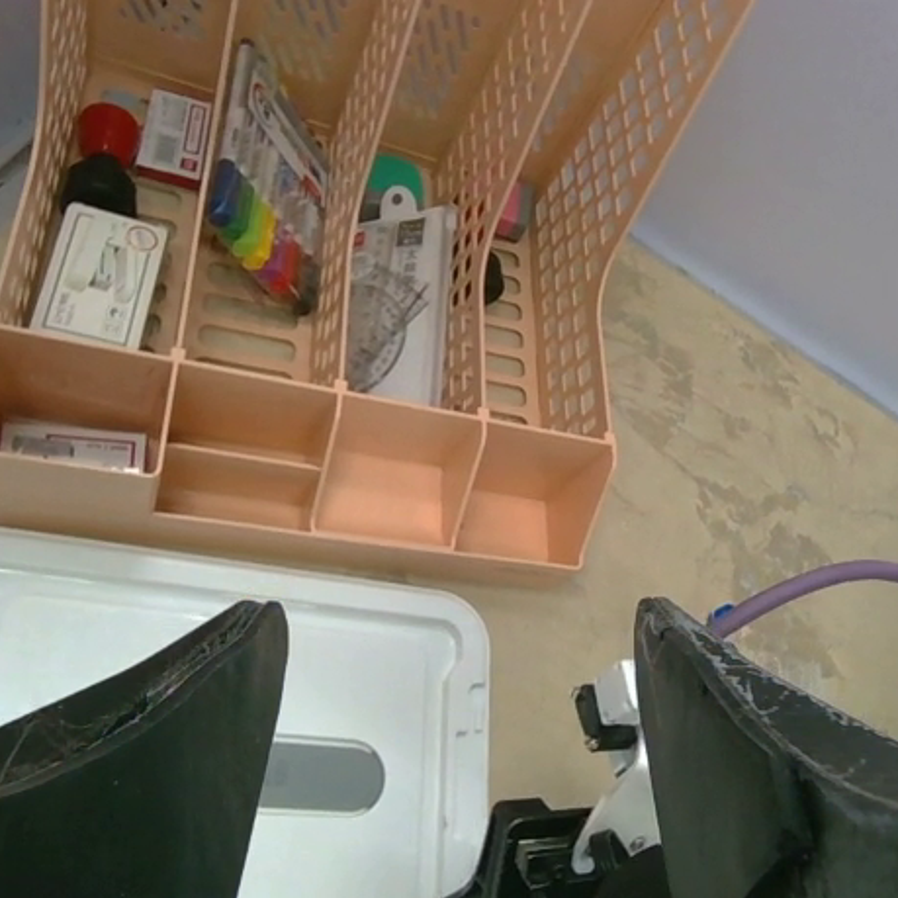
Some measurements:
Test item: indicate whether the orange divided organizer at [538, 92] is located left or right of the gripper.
To line up with the orange divided organizer at [538, 92], the gripper must shift right.
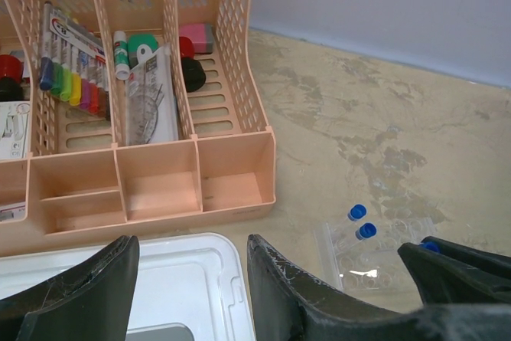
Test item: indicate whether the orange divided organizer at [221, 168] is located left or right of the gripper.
To line up with the orange divided organizer at [221, 168], the gripper must shift right.
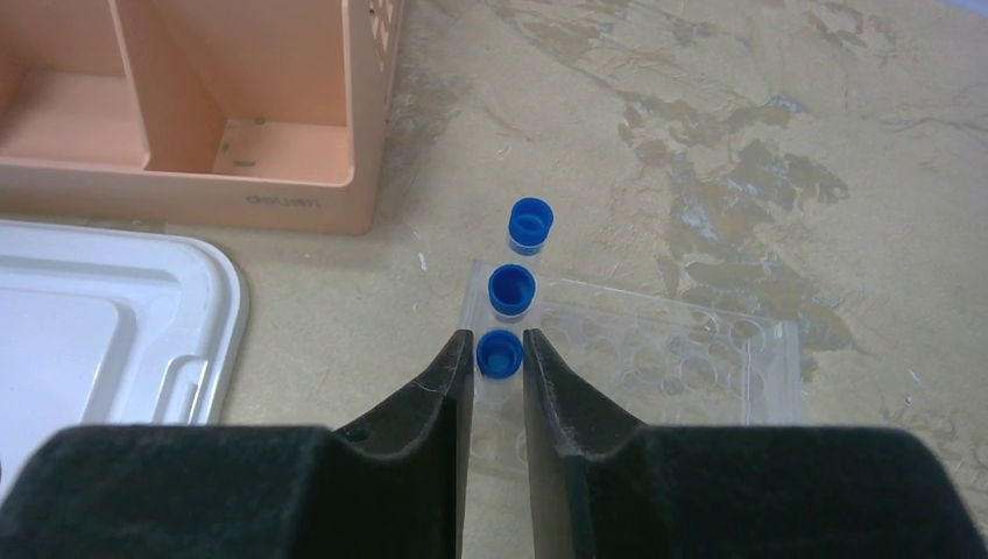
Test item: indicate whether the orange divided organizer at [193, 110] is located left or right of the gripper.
To line up with the orange divided organizer at [193, 110], the gripper must shift left.
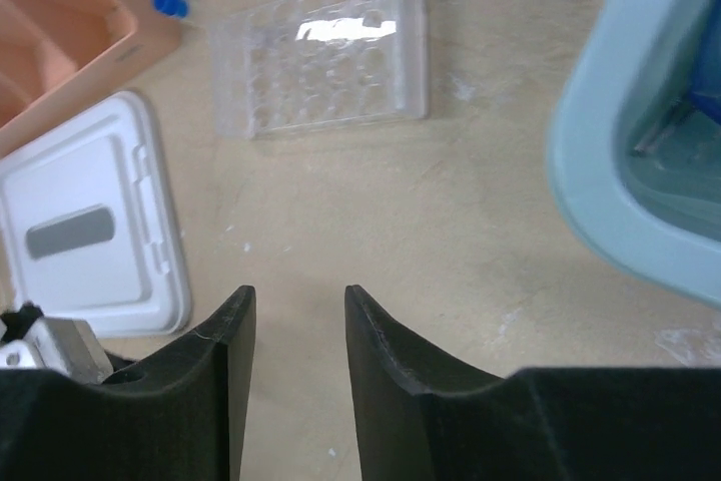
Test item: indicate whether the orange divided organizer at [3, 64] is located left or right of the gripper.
To line up with the orange divided organizer at [3, 64], the gripper must shift left.
